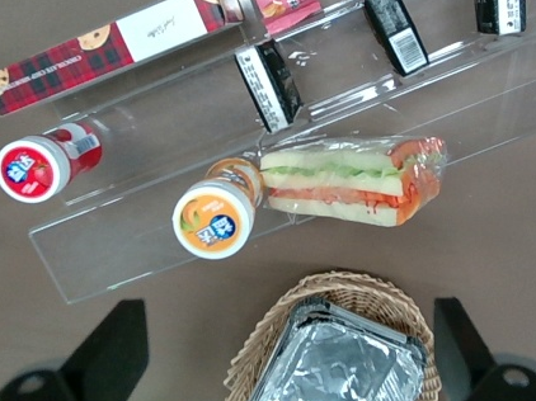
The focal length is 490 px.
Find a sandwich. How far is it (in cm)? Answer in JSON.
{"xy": [375, 182], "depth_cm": 31.5}
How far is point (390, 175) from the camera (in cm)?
30.9
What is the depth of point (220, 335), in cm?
62.3
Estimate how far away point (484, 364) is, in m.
0.104
